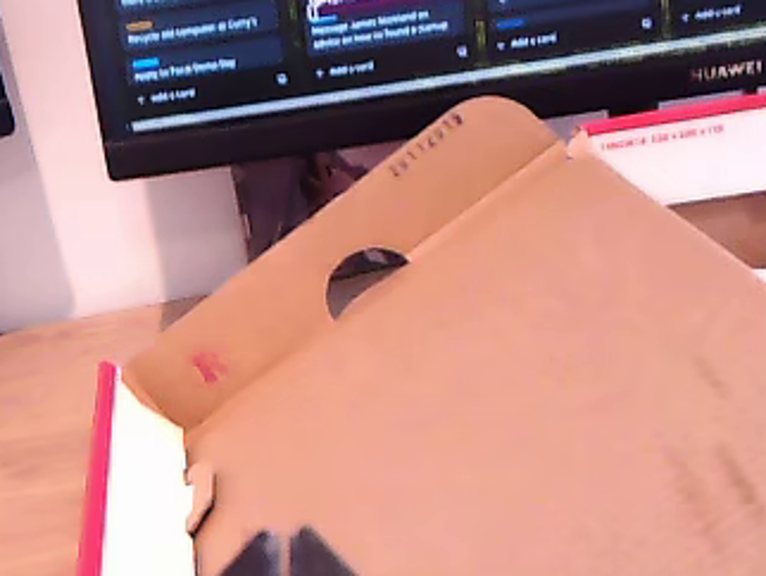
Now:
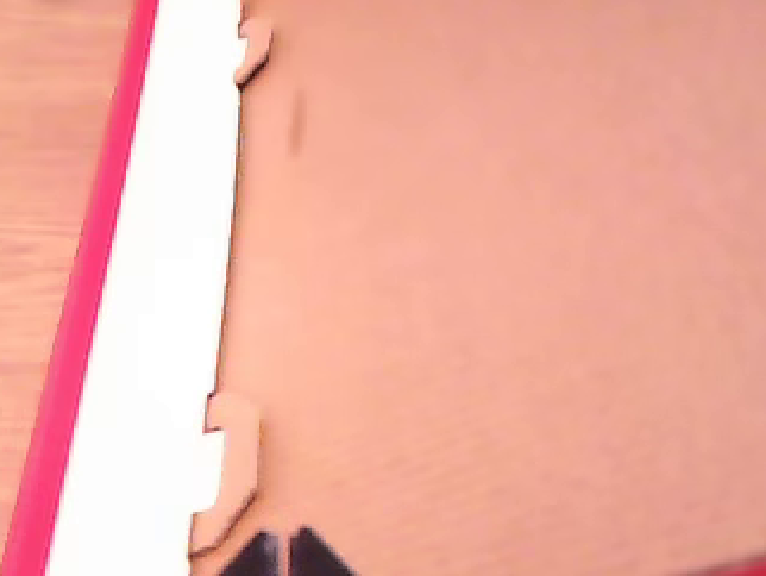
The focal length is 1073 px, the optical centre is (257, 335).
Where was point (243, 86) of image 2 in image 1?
[195, 534]
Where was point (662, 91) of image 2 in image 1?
[542, 513]
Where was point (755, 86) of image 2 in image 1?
[613, 504]
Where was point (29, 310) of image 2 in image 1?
out of view
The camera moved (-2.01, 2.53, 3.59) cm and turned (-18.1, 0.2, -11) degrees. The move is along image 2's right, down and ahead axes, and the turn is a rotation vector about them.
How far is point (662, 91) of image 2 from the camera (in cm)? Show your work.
Same point in image 1: (542, 513)
Lens distortion: small
Corrected for the turn = (542, 513) rotated by (18.1, -0.2, 11) degrees = (529, 224)
Disparity in x = 529 - 662 = -133 px
Pixels from centre = 529 - 257 = 272 px
Depth = (focal length * move right - pixels from centre * move ahead) / disparity = (1073 * (-2.01) - 272 * 3.59) / (-133) = (-2156.73 - 976.48) / (-133) = -3133.21 / (-133) = 23.6 cm
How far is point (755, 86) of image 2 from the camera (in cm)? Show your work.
Same point in image 1: (613, 504)
Lens distortion: small
Corrected for the turn = (613, 504) rotated by (18.1, -0.2, 11) degrees = (600, 229)
Disparity in x = 600 - 755 = -155 px
Pixels from centre = 600 - 257 = 343 px
Depth = (focal length * move right - pixels from centre * move ahead) / disparity = (1073 * (-2.01) - 343 * 3.59) / (-155) = (-2156.73 - 1231.37) / (-155) = -3388.1 / (-155) = 21.9 cm
